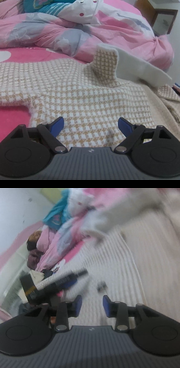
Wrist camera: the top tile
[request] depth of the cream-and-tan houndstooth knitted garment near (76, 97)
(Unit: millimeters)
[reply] 186mm
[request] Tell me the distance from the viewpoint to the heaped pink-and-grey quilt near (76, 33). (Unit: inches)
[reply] 17.1in
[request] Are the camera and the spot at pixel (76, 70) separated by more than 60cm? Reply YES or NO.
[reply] NO
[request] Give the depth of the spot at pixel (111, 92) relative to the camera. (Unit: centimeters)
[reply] 21.2cm
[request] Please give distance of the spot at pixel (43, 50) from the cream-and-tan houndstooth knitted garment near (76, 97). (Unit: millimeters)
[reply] 310mm
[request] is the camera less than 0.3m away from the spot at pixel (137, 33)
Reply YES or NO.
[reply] NO
